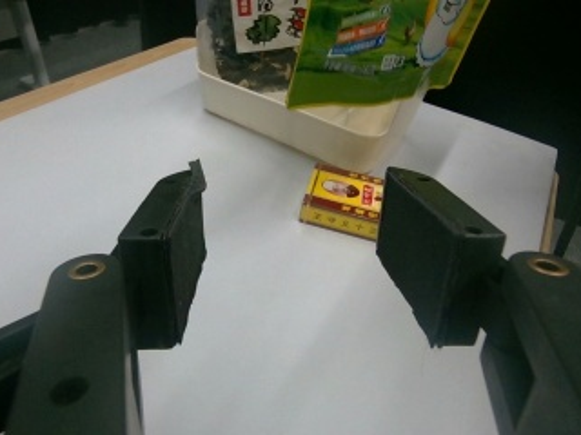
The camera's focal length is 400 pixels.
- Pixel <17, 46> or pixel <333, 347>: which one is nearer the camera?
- Pixel <333, 347>
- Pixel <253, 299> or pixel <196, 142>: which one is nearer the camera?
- Pixel <253, 299>
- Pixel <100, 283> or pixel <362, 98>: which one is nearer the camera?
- Pixel <100, 283>
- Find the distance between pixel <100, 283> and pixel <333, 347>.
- Approximately 20.9 cm
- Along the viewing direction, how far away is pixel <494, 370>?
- Approximately 7.6 cm
